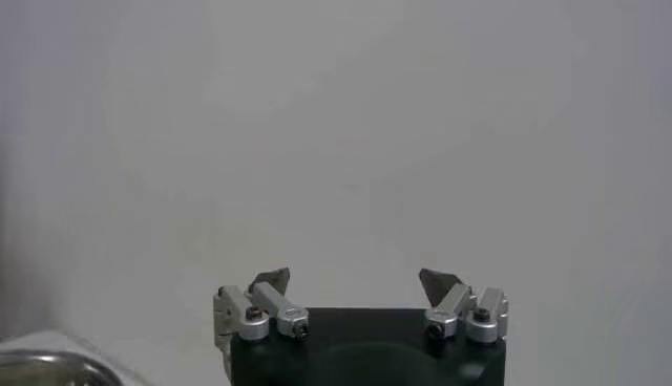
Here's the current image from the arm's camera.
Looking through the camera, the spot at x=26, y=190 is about 88.4 centimeters away.
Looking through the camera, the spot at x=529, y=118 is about 37.1 centimeters away.
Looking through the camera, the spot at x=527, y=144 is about 37.3 centimeters away.
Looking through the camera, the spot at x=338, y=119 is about 47.0 centimeters away.
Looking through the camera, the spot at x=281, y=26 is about 50.3 centimeters away.
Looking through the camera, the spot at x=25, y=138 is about 87.9 centimeters away.
